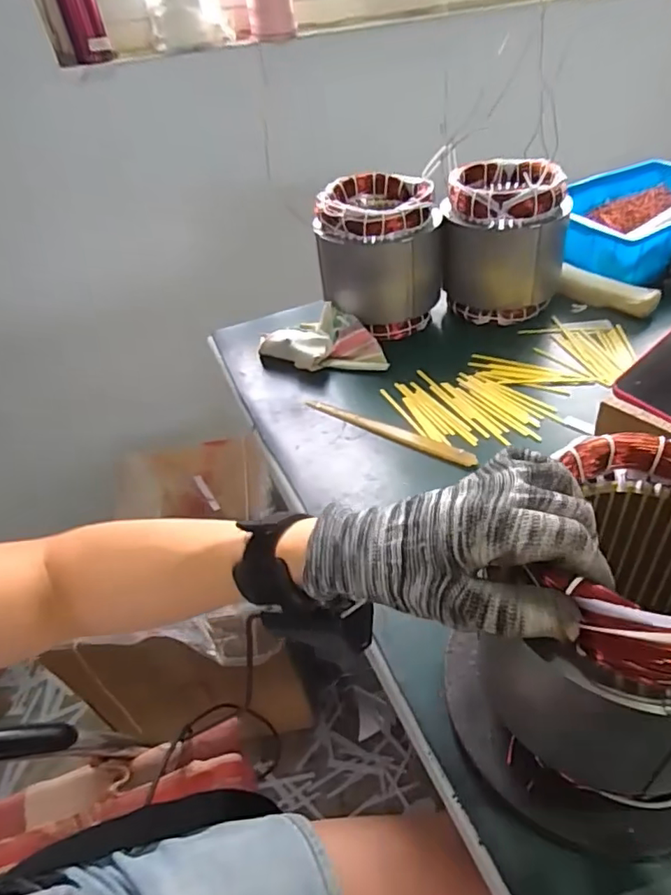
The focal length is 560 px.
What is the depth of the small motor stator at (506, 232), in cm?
72.1
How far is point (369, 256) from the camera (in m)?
0.643
